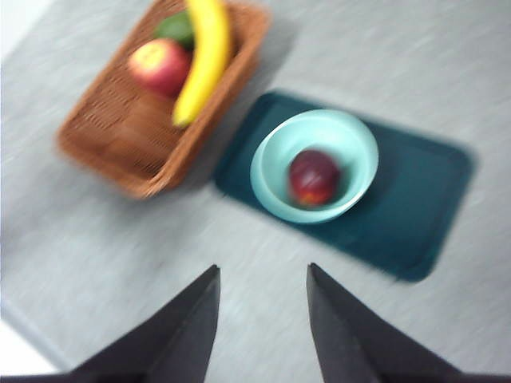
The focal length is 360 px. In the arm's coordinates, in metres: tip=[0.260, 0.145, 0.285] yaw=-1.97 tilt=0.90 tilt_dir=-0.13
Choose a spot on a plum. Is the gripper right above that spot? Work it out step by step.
Plum: at (312, 176)
Going straight down, the gripper lands at: (346, 345)
Offset right in the image ≈ -0.011 m
Offset up in the image ≈ 0.149 m
Image right, in the arm's axes = (cos(yaw), sin(yaw)) = (cos(-1.97), sin(-1.97)) = (-0.389, -0.921)
Image up, in the arm's axes = (-sin(yaw), cos(yaw)) = (0.921, -0.389)
Move = offset right × image right + offset up × image up = -0.011 × (-0.389, -0.921) + 0.149 × (0.921, -0.389) = (0.142, -0.048) m
Goal = tip + move = (0.260, 0.145) + (0.142, -0.048) = (0.402, 0.097) m
Distance to move = √(0.142² + (-0.048)²) = 0.150 m
Lined up (within 0.02 m)? 0.150 ≥ 0.02, so no
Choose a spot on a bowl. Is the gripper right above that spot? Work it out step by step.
Bowl: at (351, 136)
Going straight down, the gripper lands at: (346, 345)
Offset right in the image ≈ 0.031 m
Offset up in the image ≈ 0.200 m
Image right, in the arm's axes = (cos(yaw), sin(yaw)) = (cos(-1.97), sin(-1.97)) = (-0.389, -0.921)
Image up, in the arm's axes = (-sin(yaw), cos(yaw)) = (0.921, -0.389)
Move = offset right × image right + offset up × image up = 0.031 × (-0.389, -0.921) + 0.200 × (0.921, -0.389) = (0.172, -0.106) m
Goal = tip + move = (0.260, 0.145) + (0.172, -0.106) = (0.432, 0.039) m
Distance to move = √(0.172² + (-0.106)²) = 0.202 m
Lined up (within 0.02 m)? 0.202 ≥ 0.02, so no
